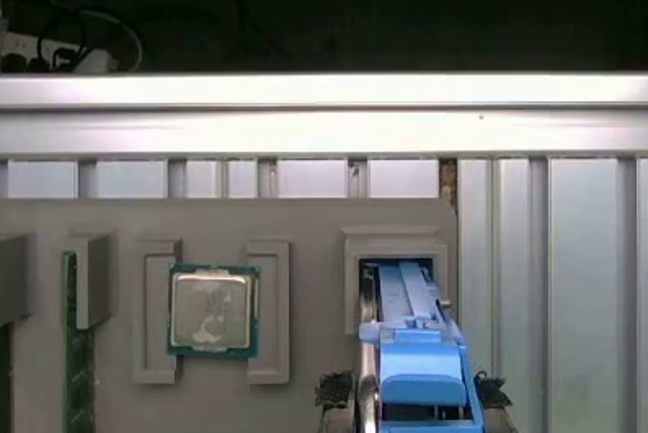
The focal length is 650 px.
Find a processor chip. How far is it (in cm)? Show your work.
Pixel: (213, 309)
Edge pixels: (169, 310), (259, 313)
Apparent span = sqrt((259 - 169)**2 + (313 - 310)**2) = 90 px
Real span ~ 3.6 cm
Depth = focal length * real span / apparent span = 650 * 3.6 / 90 = 26.0 cm
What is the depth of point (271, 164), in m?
0.282
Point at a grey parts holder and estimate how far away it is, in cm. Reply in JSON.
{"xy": [302, 415], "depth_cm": 27.3}
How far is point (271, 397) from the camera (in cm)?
27.3
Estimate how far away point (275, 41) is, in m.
1.089
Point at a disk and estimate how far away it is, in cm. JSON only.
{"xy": [418, 402], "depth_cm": 13.5}
